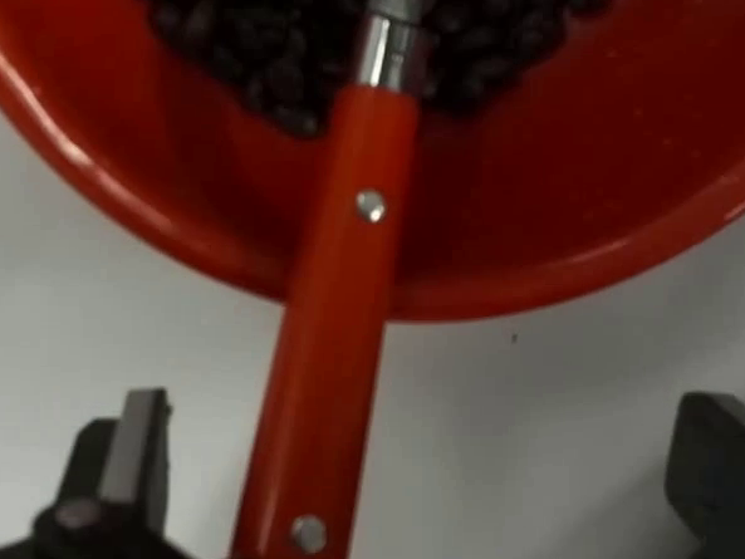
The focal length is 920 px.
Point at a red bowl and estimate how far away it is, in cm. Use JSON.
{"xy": [651, 131], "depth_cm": 15.5}
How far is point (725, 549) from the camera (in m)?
0.144
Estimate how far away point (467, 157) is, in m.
0.167
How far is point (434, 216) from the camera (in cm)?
15.7
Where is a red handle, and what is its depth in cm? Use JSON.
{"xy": [305, 467], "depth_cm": 11.7}
